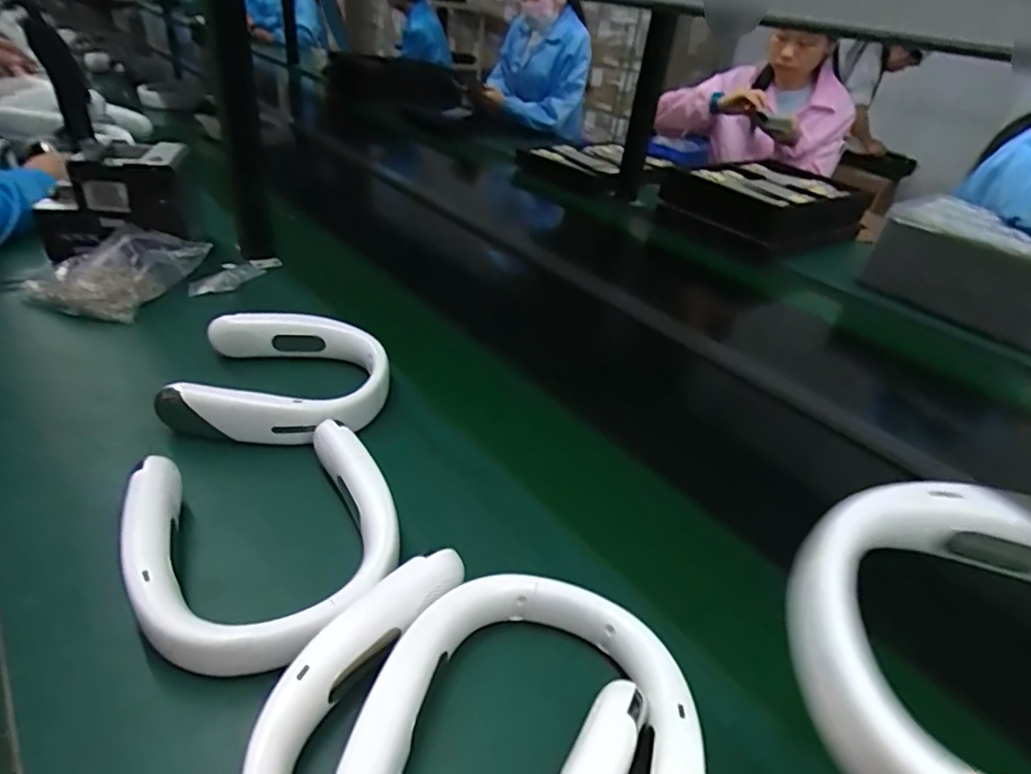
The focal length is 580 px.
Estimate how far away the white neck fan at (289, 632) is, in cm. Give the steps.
Edge pixels: (119, 548), (400, 548)
Real size ~ 21.6 cm
Size in the image = 400 - 119 = 281 px
Depth = focal length * real size / size in the image = 580 * 21.6 / 281 = 44.6 cm
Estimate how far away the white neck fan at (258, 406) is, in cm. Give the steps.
Edge pixels: (158, 392), (389, 392)
Real size ~ 24.5 cm
Size in the image = 389 - 158 = 231 px
Depth = focal length * real size / size in the image = 580 * 24.5 / 231 = 61.5 cm
